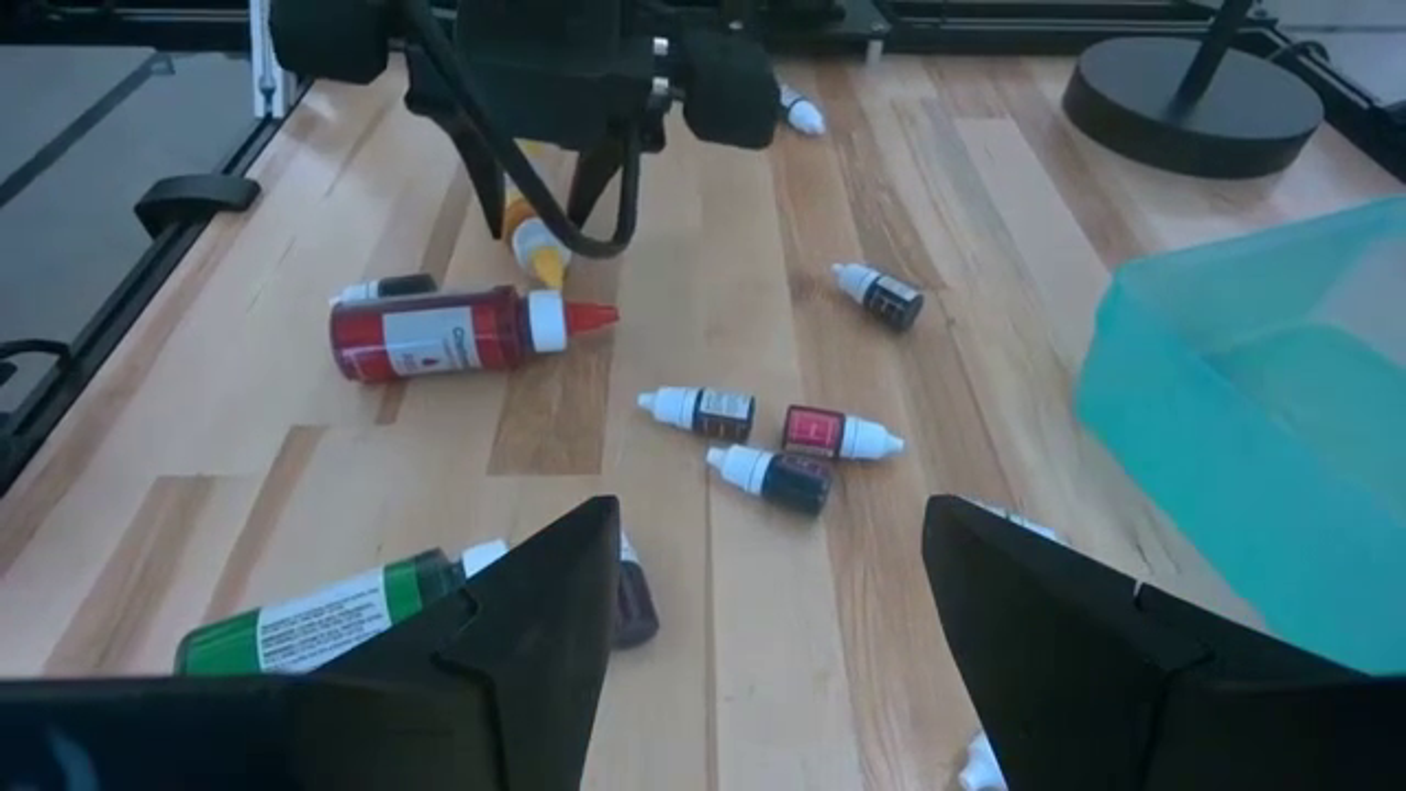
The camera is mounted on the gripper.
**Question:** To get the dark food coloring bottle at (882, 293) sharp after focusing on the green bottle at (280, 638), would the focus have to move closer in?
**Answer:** No.

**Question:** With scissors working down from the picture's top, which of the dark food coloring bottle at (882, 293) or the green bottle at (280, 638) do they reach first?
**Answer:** The dark food coloring bottle.

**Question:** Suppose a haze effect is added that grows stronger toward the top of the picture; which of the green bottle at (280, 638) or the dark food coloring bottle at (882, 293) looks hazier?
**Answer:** The dark food coloring bottle.

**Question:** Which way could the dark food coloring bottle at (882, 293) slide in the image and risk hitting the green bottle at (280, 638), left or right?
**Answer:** Left.

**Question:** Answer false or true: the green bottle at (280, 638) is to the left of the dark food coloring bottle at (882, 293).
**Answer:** True.

